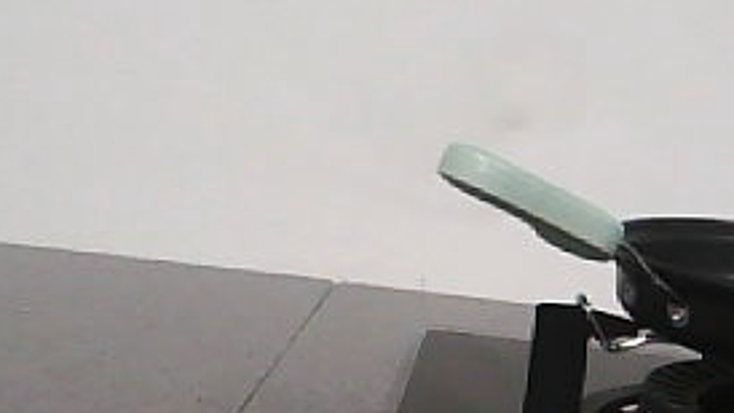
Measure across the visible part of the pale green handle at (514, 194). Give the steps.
Real size: about 5.9 cm
Edges: (443, 159), (618, 246)
Size in the image = sqrt((618 - 443)^2 + (246 - 159)^2) = 195 px
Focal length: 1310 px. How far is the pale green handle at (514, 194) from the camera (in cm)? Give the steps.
Depth = focal length * real size / size in the image = 1310 * 5.9 / 195 = 39.6 cm
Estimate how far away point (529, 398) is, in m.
0.460
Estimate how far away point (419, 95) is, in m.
0.722
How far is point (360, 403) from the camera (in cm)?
54.4
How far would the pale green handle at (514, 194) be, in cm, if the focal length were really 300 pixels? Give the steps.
Depth = focal length * real size / size in the image = 300 * 5.9 / 195 = 9.1 cm
